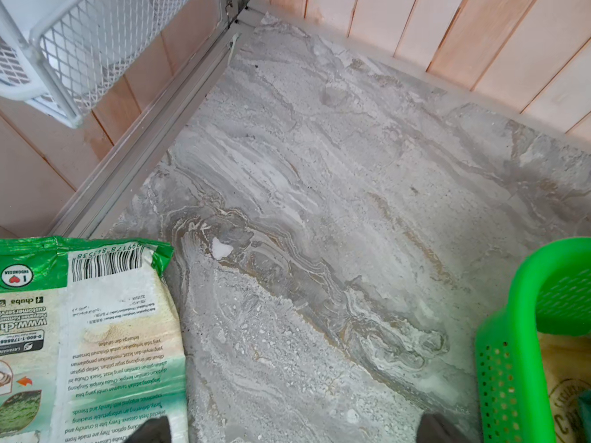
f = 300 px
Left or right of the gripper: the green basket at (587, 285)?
Right.

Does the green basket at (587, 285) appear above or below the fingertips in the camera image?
Above.

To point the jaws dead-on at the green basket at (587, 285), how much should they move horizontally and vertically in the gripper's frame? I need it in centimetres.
22.2 cm right; 3.1 cm down.

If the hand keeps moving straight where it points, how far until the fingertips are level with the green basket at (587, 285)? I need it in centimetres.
12.9 cm.

